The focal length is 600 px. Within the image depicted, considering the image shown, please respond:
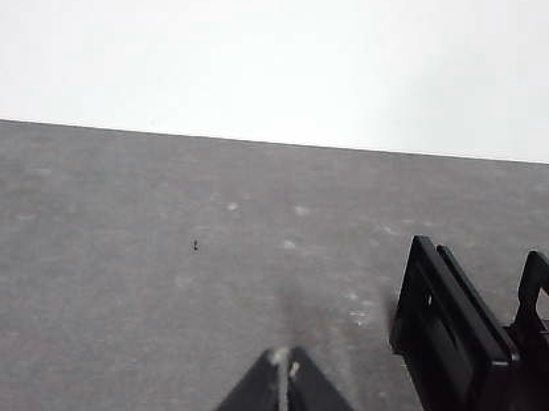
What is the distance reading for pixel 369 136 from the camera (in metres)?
0.732

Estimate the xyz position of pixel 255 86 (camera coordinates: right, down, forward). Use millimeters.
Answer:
(-21, -139, 704)

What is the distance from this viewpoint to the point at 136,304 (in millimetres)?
396

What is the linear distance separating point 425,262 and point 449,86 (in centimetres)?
42.4

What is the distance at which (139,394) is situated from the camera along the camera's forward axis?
0.320 m

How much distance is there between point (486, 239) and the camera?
54.0 centimetres

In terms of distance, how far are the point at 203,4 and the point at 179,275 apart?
13.93 inches

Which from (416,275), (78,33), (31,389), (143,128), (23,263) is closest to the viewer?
(31,389)

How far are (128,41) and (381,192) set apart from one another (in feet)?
1.071

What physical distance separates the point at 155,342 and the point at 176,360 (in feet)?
0.068

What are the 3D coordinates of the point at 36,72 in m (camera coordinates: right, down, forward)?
(-0.270, -0.151, 0.694)

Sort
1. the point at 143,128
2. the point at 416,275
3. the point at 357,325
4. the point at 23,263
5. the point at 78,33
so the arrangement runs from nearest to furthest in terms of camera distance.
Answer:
the point at 416,275 → the point at 357,325 → the point at 23,263 → the point at 78,33 → the point at 143,128

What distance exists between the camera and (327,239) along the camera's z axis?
510 mm

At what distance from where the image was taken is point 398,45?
0.685m

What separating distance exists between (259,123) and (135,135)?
0.482 feet

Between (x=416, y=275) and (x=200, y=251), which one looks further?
(x=200, y=251)

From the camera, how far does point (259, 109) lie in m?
0.715

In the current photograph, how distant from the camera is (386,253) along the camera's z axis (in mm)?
500

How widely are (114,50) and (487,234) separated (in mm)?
446

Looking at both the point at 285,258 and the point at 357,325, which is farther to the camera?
the point at 285,258

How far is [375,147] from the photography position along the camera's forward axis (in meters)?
0.738

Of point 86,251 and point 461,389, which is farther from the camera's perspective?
point 86,251

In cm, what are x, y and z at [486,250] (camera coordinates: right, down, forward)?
(18.4, 3.9, 52.0)
